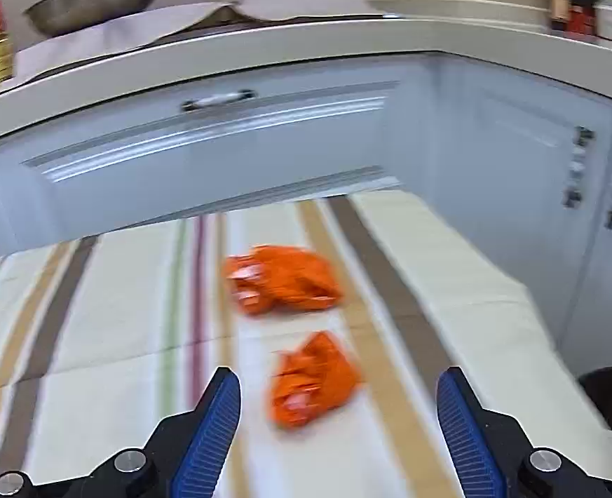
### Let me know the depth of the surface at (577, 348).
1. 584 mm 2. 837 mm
1

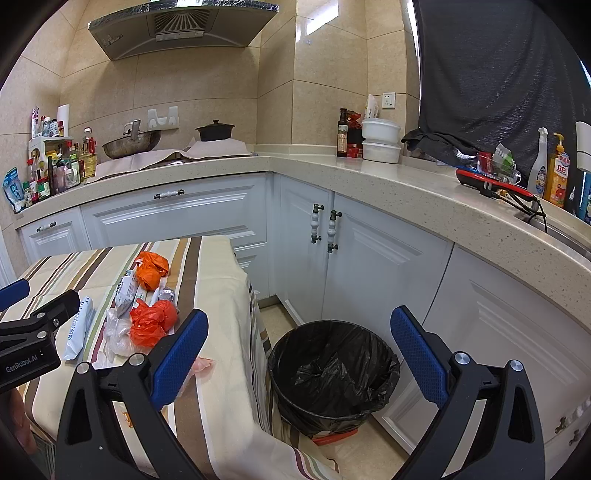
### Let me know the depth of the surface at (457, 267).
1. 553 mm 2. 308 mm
2

